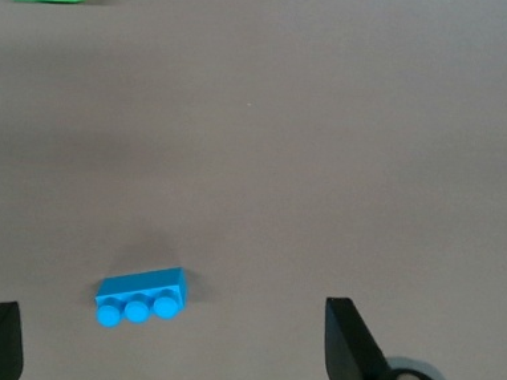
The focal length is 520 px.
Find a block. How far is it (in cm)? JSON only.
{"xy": [129, 298], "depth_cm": 55.8}
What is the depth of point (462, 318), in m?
0.597
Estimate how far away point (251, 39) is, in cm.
52.5
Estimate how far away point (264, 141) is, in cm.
55.2
